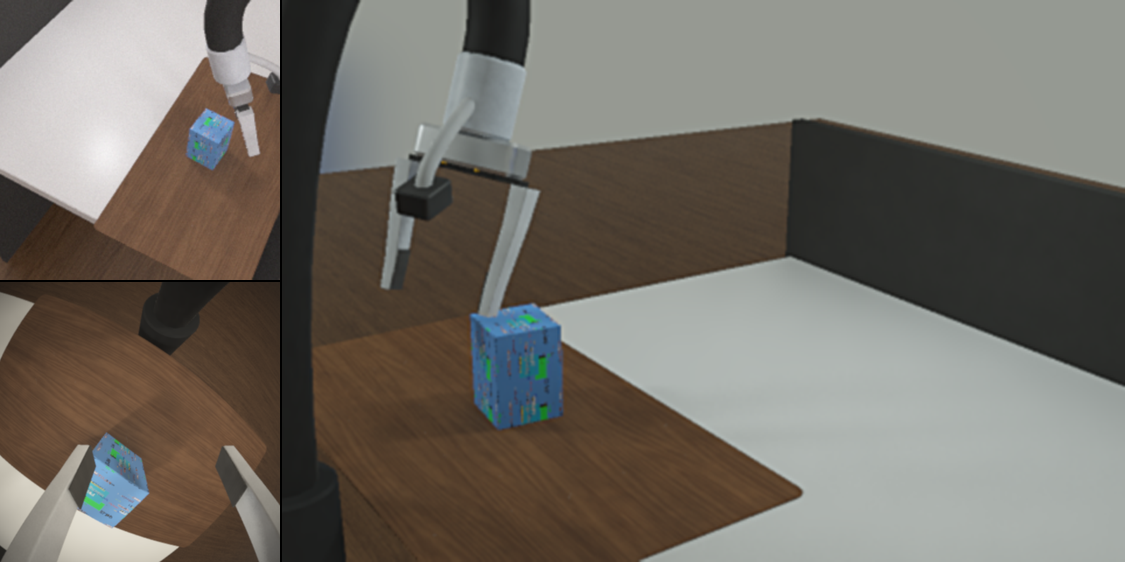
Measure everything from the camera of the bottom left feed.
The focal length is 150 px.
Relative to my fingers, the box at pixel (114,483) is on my left.
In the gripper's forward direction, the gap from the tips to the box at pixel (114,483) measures 0.5 inches.
